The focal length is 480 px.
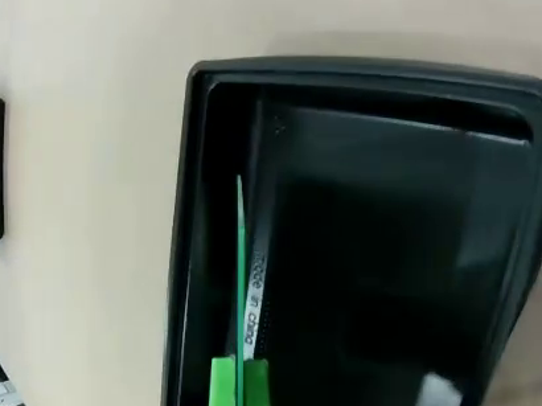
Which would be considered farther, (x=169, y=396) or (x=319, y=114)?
(x=169, y=396)

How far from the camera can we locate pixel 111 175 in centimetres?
29.6

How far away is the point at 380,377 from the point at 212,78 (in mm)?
127

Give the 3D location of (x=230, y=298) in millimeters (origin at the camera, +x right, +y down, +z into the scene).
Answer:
(-18, 43, 209)

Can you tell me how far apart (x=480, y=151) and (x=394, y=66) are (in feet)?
0.13

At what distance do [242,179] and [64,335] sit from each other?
280mm

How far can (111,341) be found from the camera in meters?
0.31

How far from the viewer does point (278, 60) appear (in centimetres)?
15.1

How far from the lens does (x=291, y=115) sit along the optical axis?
18.7 centimetres

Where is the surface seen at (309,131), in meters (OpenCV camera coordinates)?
(0.015, -0.028, 0.181)

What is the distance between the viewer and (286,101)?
185 millimetres

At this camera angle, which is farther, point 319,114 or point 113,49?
point 113,49

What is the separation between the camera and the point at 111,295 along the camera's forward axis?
306 millimetres

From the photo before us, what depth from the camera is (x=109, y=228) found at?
0.30m

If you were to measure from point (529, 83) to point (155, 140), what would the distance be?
20.4 centimetres

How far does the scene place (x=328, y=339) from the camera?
0.18 m

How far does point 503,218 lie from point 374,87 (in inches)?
2.14

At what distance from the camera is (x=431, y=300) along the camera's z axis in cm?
14.9

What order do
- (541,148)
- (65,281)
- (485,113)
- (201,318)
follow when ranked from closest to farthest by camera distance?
(541,148), (485,113), (201,318), (65,281)

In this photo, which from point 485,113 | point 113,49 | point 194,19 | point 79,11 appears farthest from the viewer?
point 79,11

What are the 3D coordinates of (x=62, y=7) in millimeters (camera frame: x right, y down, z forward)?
(-170, -169, 349)

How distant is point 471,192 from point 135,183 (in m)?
0.20

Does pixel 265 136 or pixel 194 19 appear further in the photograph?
pixel 194 19
